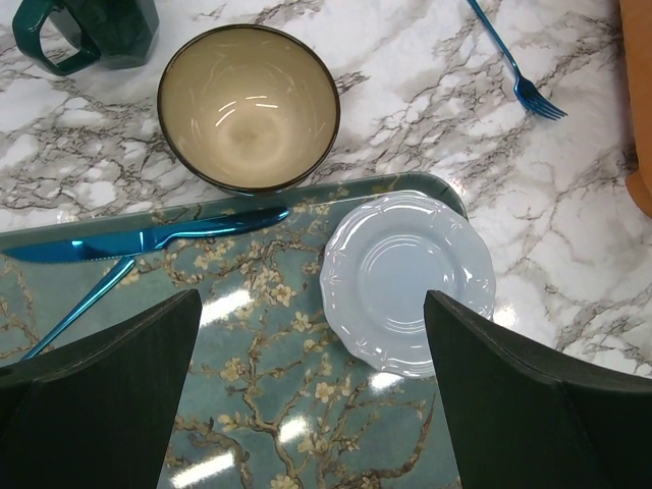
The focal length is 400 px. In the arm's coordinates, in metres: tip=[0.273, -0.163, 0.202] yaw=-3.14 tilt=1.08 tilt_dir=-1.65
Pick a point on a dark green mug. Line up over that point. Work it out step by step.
Dark green mug: pixel (112, 33)
Where the gripper would land: (288, 317)
Offset right in the picture ~ -0.136 m
Offset up in the picture ~ 0.201 m
Picture right, in the arm's axes = (cos(yaw), sin(yaw)) = (cos(-3.14), sin(-3.14)) = (-1.000, -0.002)
Picture up, in the arm's axes = (-sin(yaw), cos(yaw)) = (0.002, -1.000)
Move = offset right * picture right + offset up * picture up = -0.136 * (-1.000, -0.002) + 0.201 * (0.002, -1.000) = (0.136, -0.201) m
Goal = tip + move = (0.273, -0.163) + (0.136, -0.201) = (0.409, -0.364) m
Length of the move = sqrt(0.136**2 + (-0.201)**2) = 0.243 m
Lined up before moving (within 0.02 m)? 0.243 >= 0.02, so no
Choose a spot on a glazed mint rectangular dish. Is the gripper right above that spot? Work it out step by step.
Glazed mint rectangular dish: pixel (281, 412)
Where the gripper would land: (288, 317)
Offset right in the picture ~ -0.003 m
Offset up in the picture ~ -0.073 m
Picture right, in the arm's axes = (cos(yaw), sin(yaw)) = (cos(-3.14), sin(-3.14)) = (-1.000, -0.002)
Picture up, in the arm's axes = (-sin(yaw), cos(yaw)) = (0.002, -1.000)
Move = offset right * picture right + offset up * picture up = -0.003 * (-1.000, -0.002) + (-0.073) * (0.002, -1.000) = (0.003, 0.073) m
Goal = tip + move = (0.273, -0.163) + (0.003, 0.073) = (0.276, -0.090) m
Length of the move = sqrt(0.003**2 + 0.073**2) = 0.073 m
Lined up (within 0.02 m)? 0.073 >= 0.02, so no
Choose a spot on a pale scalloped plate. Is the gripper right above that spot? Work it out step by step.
Pale scalloped plate: pixel (401, 247)
Where the gripper would land: (288, 317)
Offset right in the picture ~ 0.094 m
Offset up in the picture ~ 0.059 m
Picture right, in the arm's axes = (cos(yaw), sin(yaw)) = (cos(-3.14), sin(-3.14)) = (-1.000, -0.002)
Picture up, in the arm's axes = (-sin(yaw), cos(yaw)) = (0.002, -1.000)
Move = offset right * picture right + offset up * picture up = 0.094 * (-1.000, -0.002) + 0.059 * (0.002, -1.000) = (-0.094, -0.059) m
Goal = tip + move = (0.273, -0.163) + (-0.094, -0.059) = (0.179, -0.222) m
Length of the move = sqrt((-0.094)**2 + (-0.059)**2) = 0.111 m
Lined up (within 0.02 m)? 0.111 >= 0.02, so no
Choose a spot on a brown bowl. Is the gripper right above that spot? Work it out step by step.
Brown bowl: pixel (248, 104)
Where the gripper would land: (288, 317)
Offset right in the picture ~ -0.039 m
Offset up in the picture ~ 0.174 m
Picture right, in the arm's axes = (cos(yaw), sin(yaw)) = (cos(-3.14), sin(-3.14)) = (-1.000, -0.002)
Picture up, in the arm's axes = (-sin(yaw), cos(yaw)) = (0.002, -1.000)
Move = offset right * picture right + offset up * picture up = -0.039 * (-1.000, -0.002) + 0.174 * (0.002, -1.000) = (0.039, -0.174) m
Goal = tip + move = (0.273, -0.163) + (0.039, -0.174) = (0.312, -0.337) m
Length of the move = sqrt(0.039**2 + (-0.174)**2) = 0.178 m
Lined up (within 0.02 m)? 0.178 >= 0.02, so no
